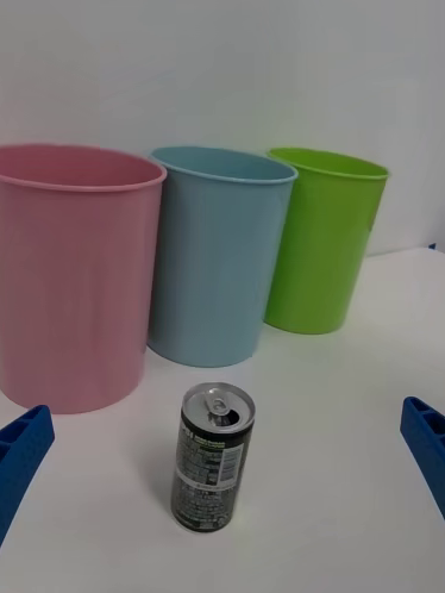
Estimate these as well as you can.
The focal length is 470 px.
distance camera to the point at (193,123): 569 mm.
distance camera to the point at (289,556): 345 mm.
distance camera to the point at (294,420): 486 mm.
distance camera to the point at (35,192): 349 mm.
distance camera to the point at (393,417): 506 mm.
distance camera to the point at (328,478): 419 mm.
